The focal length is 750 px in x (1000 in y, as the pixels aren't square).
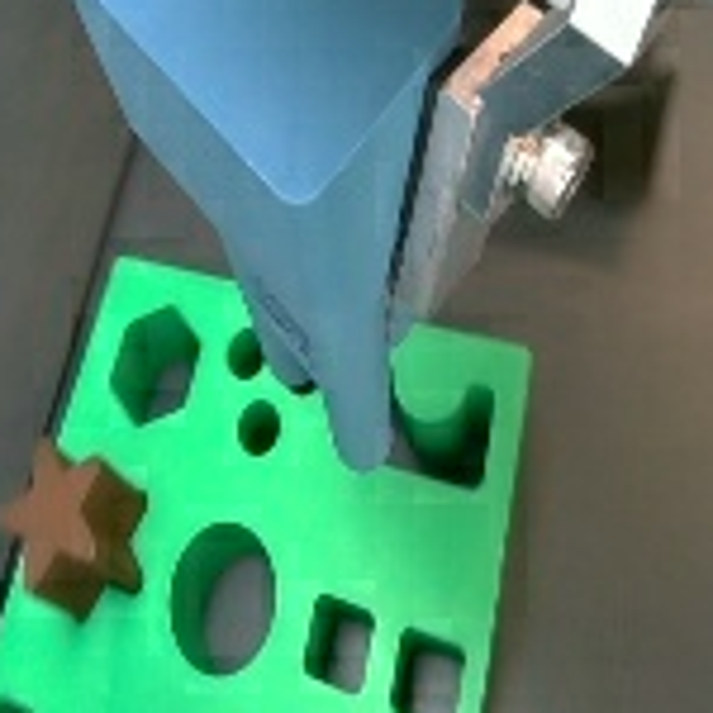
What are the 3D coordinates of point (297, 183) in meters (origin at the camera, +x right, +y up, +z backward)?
(-0.009, 0.019, -0.109)

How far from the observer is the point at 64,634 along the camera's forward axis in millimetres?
357

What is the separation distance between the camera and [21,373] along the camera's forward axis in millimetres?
436

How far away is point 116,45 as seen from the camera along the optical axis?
13.0 centimetres

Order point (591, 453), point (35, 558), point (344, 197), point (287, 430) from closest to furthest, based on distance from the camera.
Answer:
1. point (344, 197)
2. point (35, 558)
3. point (287, 430)
4. point (591, 453)

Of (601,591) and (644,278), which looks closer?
(601,591)

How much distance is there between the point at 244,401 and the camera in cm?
37.8

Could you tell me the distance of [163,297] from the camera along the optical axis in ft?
1.330

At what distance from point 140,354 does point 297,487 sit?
0.408 ft

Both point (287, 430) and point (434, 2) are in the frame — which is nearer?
point (434, 2)

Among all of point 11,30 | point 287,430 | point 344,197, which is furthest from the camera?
point 11,30

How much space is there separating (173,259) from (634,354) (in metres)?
0.272

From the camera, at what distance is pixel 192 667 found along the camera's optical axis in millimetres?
343

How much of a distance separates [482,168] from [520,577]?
0.287m

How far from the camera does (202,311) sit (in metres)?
0.398

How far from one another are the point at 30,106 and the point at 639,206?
371 millimetres

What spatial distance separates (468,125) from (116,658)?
0.302m

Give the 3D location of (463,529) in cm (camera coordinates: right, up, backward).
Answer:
(4.6, -5.7, -34.3)

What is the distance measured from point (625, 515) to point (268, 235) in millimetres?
302

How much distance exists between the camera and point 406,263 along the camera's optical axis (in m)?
0.156

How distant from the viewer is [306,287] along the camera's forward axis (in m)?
0.136

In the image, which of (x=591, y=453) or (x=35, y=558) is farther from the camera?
(x=591, y=453)

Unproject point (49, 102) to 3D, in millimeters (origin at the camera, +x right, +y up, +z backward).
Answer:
(-203, 126, -463)
